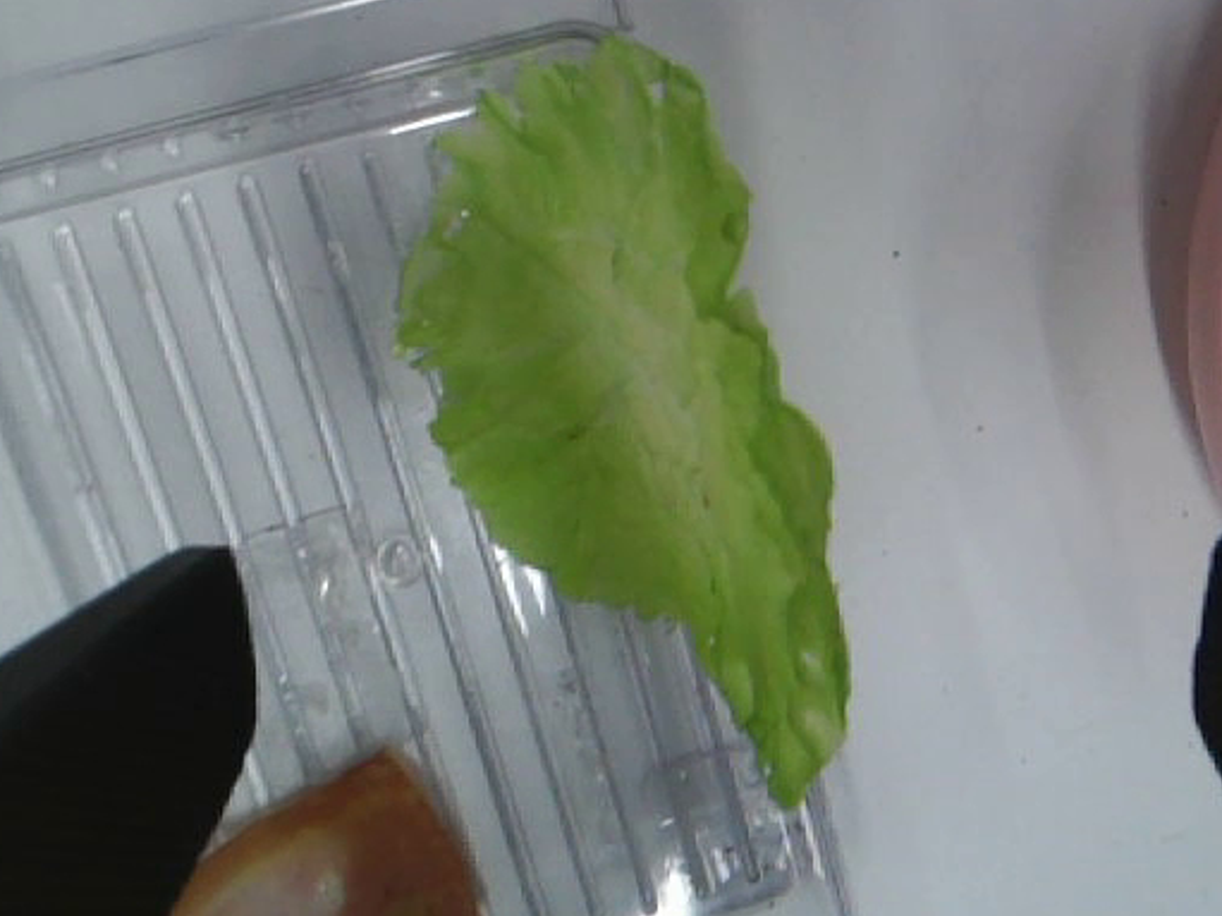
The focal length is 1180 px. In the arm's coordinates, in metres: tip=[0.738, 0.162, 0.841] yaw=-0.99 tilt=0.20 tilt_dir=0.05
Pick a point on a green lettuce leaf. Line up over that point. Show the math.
Green lettuce leaf: at (625, 443)
Where the gripper would land: (670, 419)
Error right in the image ≈ -0.007 m
Error up in the image ≈ -0.009 m
Image right, in the arm's axes = (cos(yaw), sin(yaw)) = (cos(-0.99), sin(-0.99)) = (0.549, -0.836)
Image up, in the arm's axes = (-sin(yaw), cos(yaw)) = (0.836, 0.549)
Move = error right × image right + error up × image up = -0.007 × (0.549, -0.836) + (-0.009) × (0.836, 0.549) = (-0.011, 0.001) m
Goal = tip + move = (0.738, 0.162) + (-0.011, 0.001) = (0.727, 0.163) m
Distance to move = √((-0.011)² + 0.001²) = 0.011 m
Lined up already (within 0.02 m)? 0.011 < 0.02, so yes
